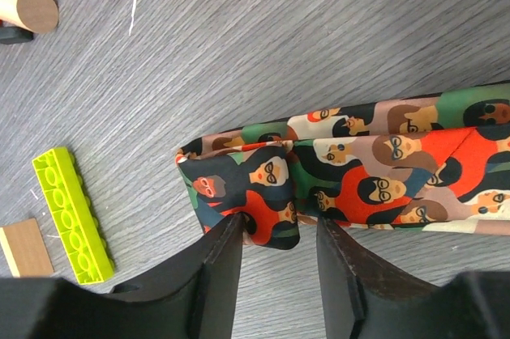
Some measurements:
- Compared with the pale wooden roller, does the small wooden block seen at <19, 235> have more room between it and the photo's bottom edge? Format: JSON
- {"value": "no"}
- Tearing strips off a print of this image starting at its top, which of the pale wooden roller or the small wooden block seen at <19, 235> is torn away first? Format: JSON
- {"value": "the pale wooden roller"}
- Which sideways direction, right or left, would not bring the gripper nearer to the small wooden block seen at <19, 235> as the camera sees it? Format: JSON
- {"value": "right"}
